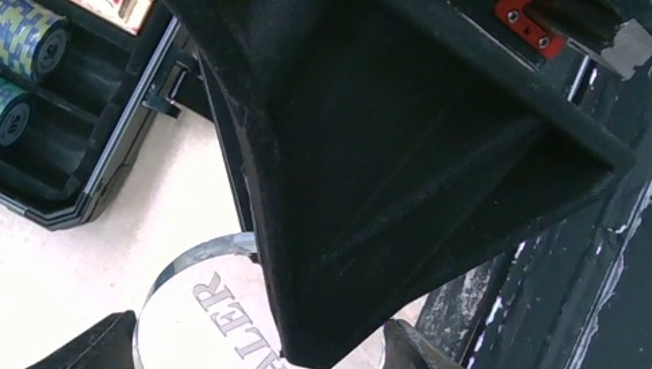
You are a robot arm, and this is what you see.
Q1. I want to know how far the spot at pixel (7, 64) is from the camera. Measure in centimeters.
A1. I'd say 30.7 cm.

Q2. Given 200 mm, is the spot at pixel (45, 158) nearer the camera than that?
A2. Nope

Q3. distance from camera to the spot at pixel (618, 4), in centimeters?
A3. Somewhere near 9.2 cm.

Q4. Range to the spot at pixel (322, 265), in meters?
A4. That's 0.111 m.

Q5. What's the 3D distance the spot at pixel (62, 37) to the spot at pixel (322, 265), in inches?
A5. The distance is about 10.9 in.

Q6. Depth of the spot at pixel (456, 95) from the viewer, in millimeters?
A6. Around 93 mm.

